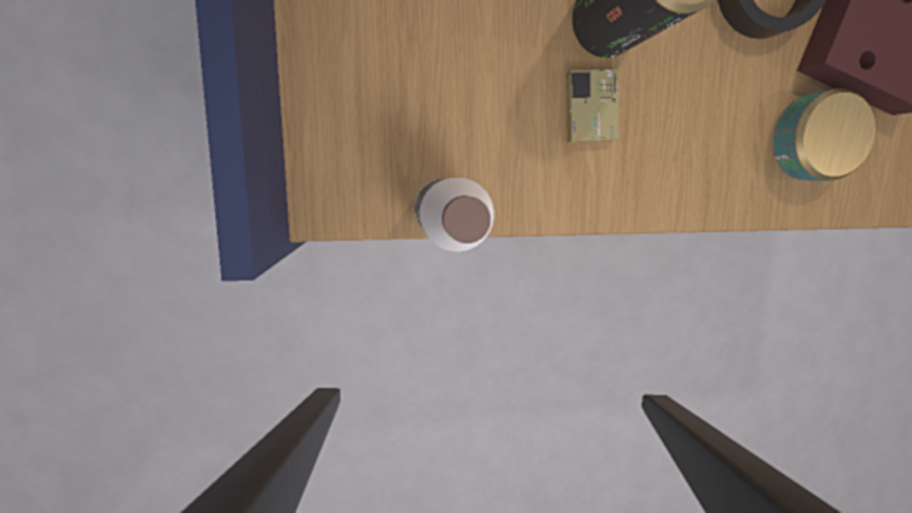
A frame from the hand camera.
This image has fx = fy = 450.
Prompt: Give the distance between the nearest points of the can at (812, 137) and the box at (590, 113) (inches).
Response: about 7 inches

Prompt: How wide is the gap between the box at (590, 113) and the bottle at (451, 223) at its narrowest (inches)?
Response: about 4 inches

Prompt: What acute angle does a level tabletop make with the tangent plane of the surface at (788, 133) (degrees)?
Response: about 90 deg

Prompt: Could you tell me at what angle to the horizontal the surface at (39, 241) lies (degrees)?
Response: about 0 deg

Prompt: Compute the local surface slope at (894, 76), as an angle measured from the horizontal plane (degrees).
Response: about 0 deg

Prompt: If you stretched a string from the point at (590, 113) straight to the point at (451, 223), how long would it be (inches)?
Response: about 8 inches

